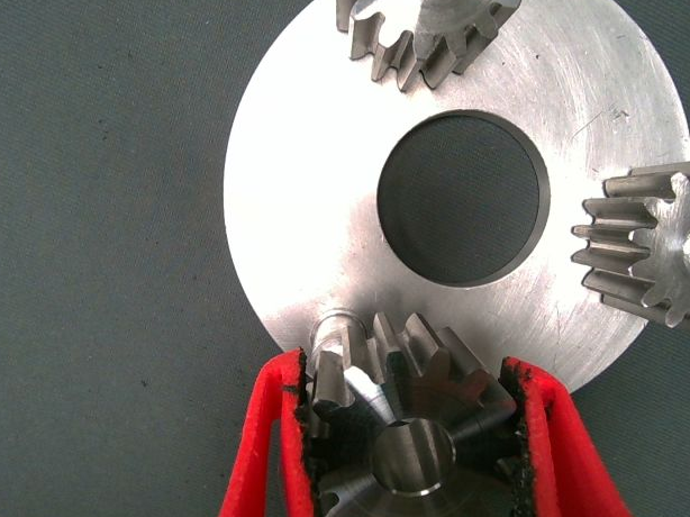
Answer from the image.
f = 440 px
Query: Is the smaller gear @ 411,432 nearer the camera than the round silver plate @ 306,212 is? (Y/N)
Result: Y
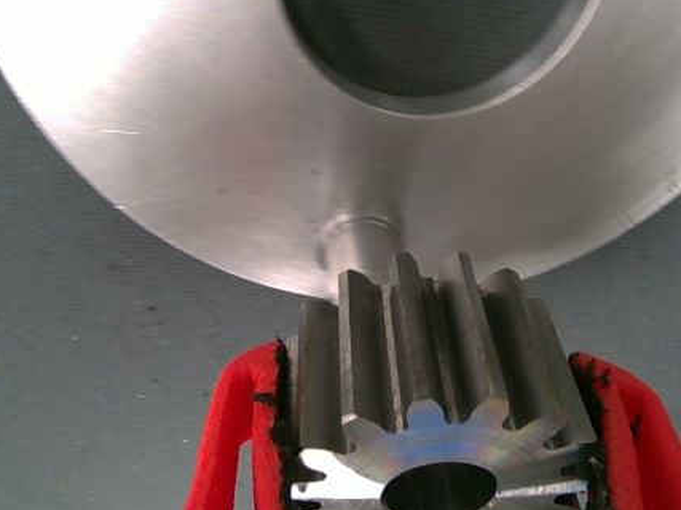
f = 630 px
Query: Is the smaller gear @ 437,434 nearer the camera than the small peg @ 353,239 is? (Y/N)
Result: Y
